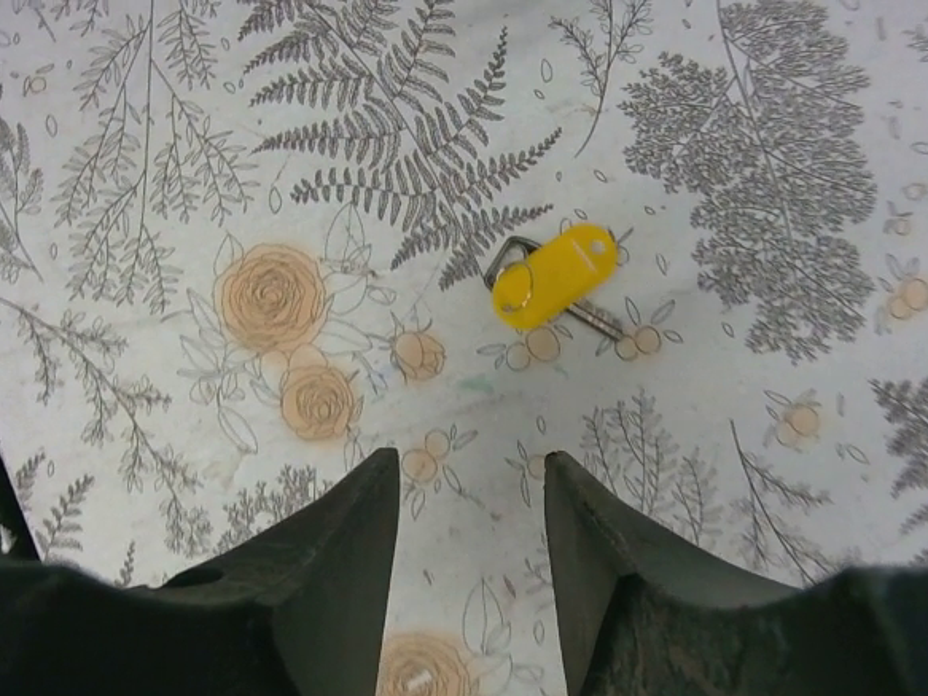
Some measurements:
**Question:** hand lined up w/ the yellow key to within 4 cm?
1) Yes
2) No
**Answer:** 1) Yes

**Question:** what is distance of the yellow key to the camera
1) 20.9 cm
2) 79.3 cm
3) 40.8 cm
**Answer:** 1) 20.9 cm

